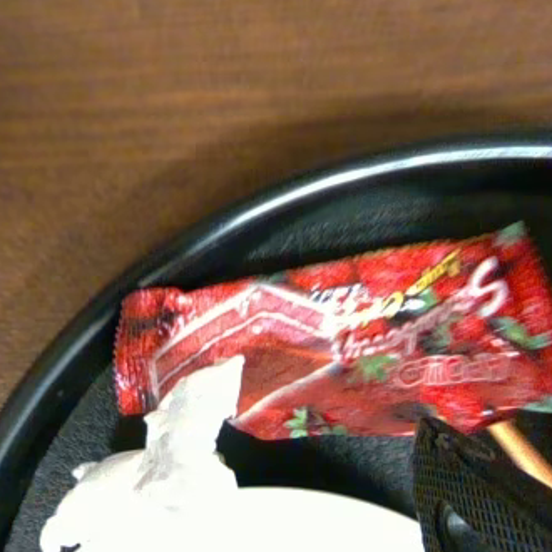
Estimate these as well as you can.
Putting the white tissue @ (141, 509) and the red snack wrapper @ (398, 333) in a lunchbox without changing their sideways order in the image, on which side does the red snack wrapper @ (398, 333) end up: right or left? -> right
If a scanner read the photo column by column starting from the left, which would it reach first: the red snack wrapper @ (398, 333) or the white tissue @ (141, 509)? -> the white tissue
